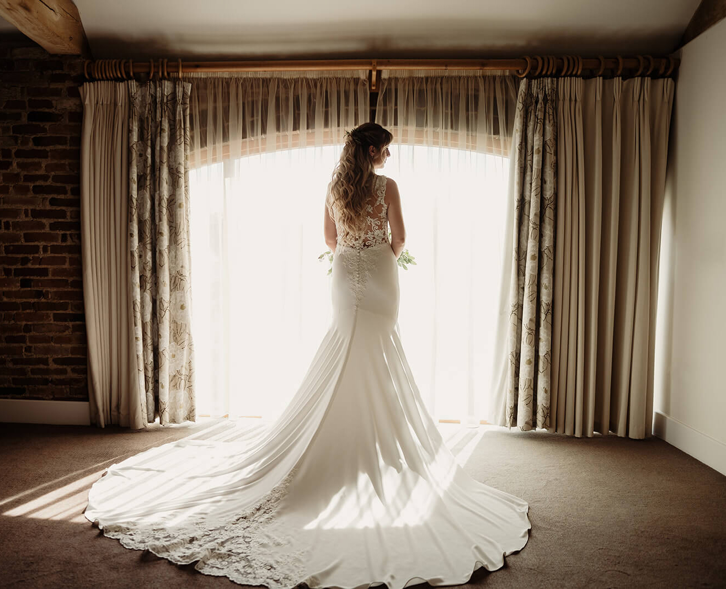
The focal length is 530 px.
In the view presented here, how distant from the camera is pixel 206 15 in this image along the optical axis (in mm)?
3604

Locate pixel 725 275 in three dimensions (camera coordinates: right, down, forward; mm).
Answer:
(2106, -109, 3105)

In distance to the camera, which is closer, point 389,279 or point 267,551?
point 267,551

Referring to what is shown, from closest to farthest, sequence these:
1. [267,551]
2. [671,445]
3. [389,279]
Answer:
[267,551]
[389,279]
[671,445]

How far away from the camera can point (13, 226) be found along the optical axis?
3910 mm

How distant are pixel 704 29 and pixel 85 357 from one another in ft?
15.6

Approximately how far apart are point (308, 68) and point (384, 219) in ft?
4.91

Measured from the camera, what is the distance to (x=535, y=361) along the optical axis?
3.71 meters

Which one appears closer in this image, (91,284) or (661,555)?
(661,555)

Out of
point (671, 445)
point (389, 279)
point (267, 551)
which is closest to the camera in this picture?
point (267, 551)

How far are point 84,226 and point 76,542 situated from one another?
2.32 meters

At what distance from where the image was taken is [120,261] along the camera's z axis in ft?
12.5

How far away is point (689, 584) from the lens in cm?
198

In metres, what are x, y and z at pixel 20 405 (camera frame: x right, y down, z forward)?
(-2.54, 0.82, 3.96)

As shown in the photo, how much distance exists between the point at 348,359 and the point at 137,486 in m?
1.26

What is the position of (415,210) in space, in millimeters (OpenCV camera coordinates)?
(377, -601, 3826)

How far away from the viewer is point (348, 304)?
2732 millimetres

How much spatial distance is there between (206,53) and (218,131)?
1.88ft

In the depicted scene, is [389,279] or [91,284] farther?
[91,284]

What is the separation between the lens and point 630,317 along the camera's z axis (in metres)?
3.62

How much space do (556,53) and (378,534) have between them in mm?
3381

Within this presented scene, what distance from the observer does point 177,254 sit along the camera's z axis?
3.78 metres

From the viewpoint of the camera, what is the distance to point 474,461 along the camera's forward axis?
324 cm
